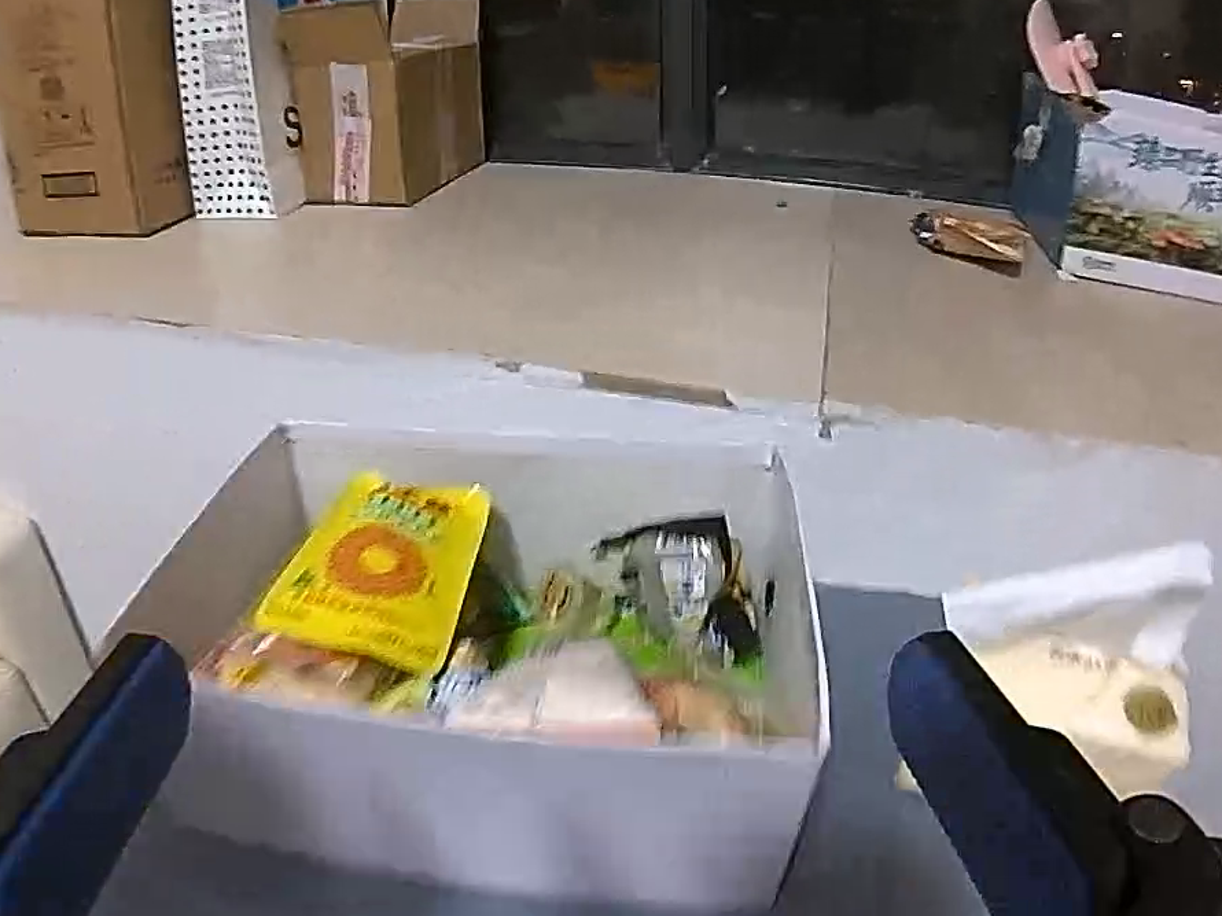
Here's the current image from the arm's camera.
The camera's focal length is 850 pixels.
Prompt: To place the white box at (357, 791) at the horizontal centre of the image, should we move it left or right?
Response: right

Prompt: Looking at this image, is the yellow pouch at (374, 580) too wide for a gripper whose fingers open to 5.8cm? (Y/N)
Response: Y

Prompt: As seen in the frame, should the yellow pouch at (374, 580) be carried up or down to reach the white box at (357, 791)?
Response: down

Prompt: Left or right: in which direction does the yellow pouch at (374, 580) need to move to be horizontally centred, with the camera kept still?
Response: right

